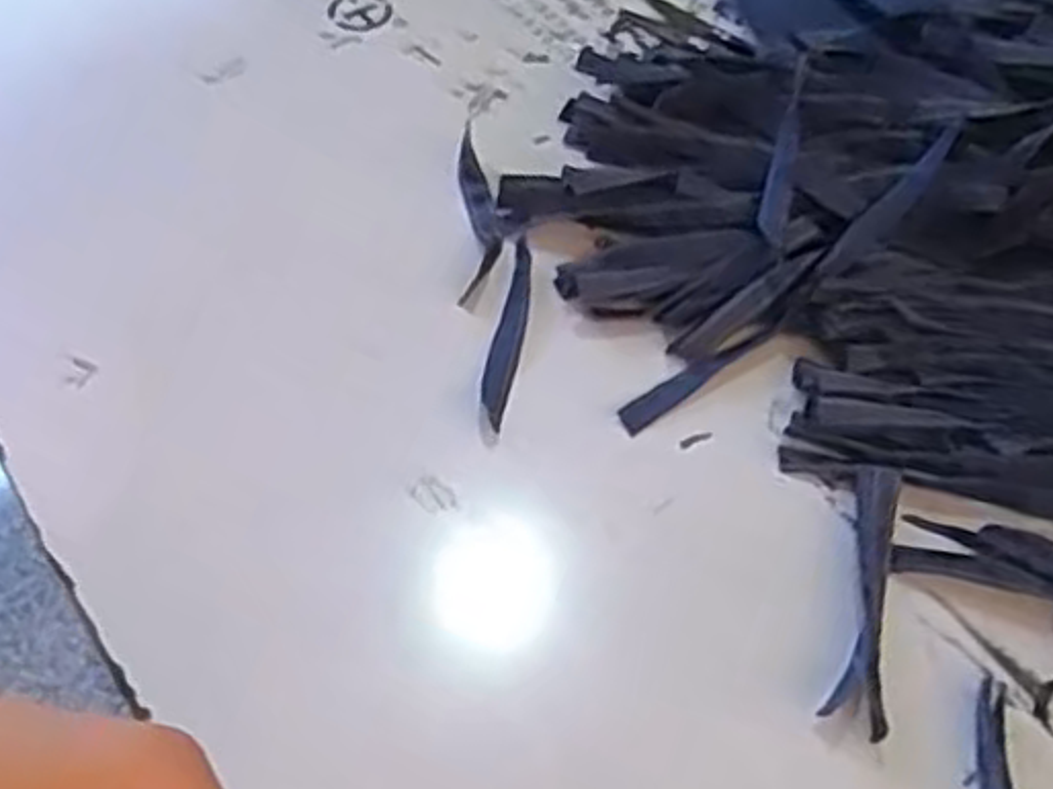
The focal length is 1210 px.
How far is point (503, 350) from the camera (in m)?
0.418
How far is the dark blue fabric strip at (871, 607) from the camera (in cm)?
35.4
